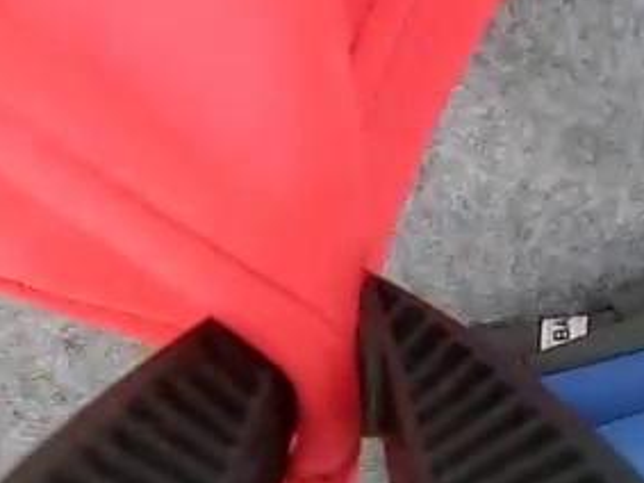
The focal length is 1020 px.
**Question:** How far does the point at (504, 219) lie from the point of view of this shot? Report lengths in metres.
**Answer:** 0.212

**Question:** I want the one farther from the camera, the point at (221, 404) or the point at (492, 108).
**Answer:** point at (492, 108)

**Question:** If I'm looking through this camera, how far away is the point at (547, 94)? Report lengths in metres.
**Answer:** 0.200

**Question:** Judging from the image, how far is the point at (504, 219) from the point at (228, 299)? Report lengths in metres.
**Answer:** 0.098

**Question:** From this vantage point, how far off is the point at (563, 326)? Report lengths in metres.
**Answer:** 0.214

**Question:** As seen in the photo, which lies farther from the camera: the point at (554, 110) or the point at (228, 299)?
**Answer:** point at (554, 110)

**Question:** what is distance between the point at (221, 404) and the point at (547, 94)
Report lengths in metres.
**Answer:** 0.113

